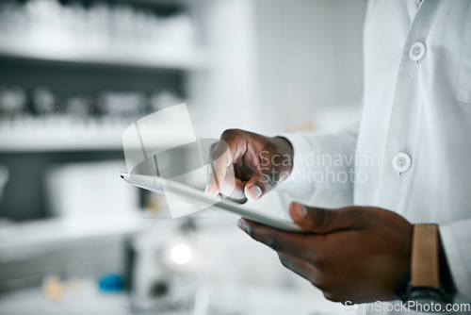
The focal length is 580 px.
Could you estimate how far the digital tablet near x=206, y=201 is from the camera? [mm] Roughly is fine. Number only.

638

